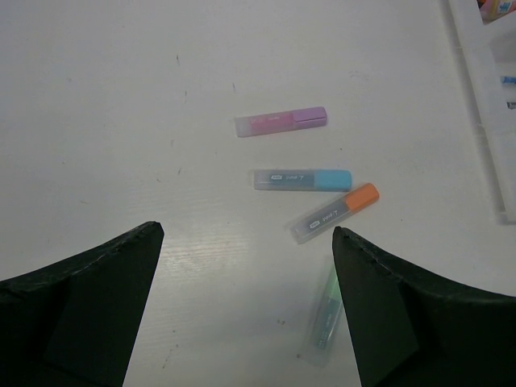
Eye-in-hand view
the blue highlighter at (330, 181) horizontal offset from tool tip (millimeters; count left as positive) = -92
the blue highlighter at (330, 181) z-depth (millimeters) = 380
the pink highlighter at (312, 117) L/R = right
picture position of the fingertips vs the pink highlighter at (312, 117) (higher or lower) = lower
